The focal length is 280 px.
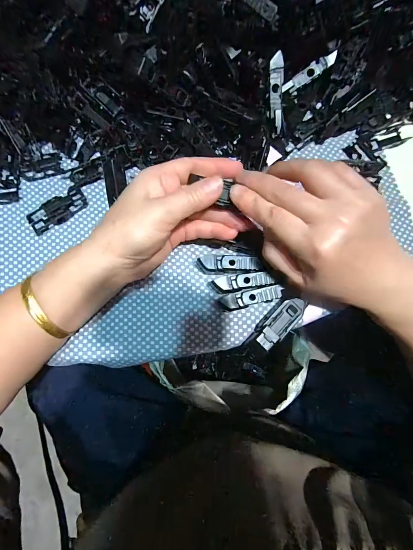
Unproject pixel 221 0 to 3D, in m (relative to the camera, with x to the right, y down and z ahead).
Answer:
(0.013, -0.238, 0.239)

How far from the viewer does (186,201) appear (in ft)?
0.628

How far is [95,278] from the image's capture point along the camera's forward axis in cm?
19.3

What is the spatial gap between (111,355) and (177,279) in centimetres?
8.8

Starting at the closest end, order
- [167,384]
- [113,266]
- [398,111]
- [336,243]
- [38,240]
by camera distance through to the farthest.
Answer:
1. [336,243]
2. [113,266]
3. [38,240]
4. [398,111]
5. [167,384]

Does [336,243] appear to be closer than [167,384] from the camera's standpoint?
Yes

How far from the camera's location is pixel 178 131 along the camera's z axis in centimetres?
26.5

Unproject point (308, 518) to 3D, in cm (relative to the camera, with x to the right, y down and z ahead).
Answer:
(8.3, 19.8, 22.5)

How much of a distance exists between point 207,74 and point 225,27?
0.126ft

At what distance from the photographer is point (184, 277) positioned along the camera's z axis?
0.255 metres

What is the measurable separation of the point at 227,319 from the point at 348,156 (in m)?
0.209

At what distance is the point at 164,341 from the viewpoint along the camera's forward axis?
24.3 centimetres

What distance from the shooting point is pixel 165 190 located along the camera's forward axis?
20.6cm

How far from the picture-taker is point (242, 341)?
0.247 m

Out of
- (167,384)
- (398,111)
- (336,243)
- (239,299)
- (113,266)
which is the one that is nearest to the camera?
(336,243)

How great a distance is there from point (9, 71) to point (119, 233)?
0.652 ft

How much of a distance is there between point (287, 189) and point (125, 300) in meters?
0.164

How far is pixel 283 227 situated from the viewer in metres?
0.184

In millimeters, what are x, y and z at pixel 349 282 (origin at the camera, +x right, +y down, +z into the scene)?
(98, 5, 189)

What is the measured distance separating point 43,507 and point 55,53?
27.65 inches

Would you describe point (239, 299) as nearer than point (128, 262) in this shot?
No

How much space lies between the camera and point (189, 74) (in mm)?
255

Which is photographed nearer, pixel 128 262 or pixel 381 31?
pixel 128 262
